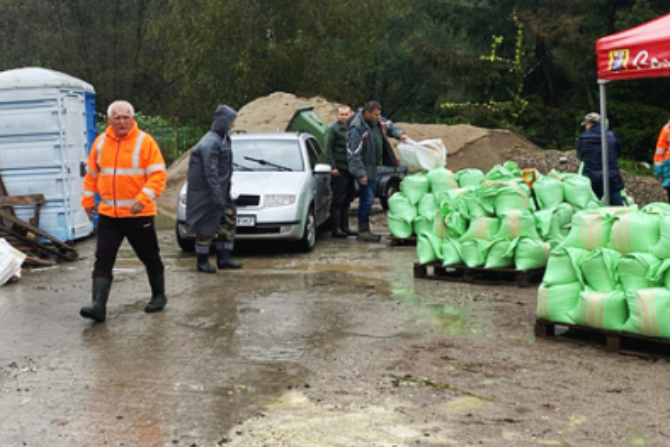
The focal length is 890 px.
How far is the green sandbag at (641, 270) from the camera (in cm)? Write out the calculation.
Endpoints: (616, 268), (659, 268)
Real span ~ 32.3 cm
Span in pixels = 659 - 616 = 43 px
Distance from the camera = focal length * real span / span in pixels = 890 * 32.3 / 43 = 668.5 cm
